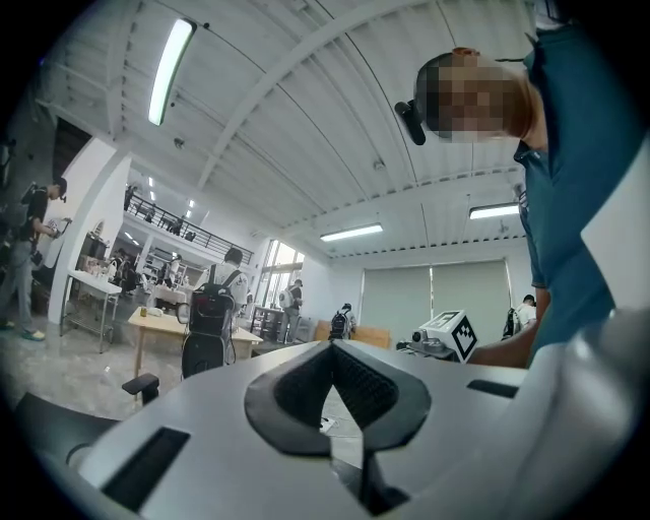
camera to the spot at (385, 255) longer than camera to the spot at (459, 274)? Yes.
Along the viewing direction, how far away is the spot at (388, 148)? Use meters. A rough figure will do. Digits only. 1.4
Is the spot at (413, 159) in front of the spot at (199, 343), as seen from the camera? No.
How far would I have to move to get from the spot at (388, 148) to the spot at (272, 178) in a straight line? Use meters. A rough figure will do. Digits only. 1.6
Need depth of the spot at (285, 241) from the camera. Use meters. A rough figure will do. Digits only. 3.5
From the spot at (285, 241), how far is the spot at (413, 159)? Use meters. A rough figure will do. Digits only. 2.9
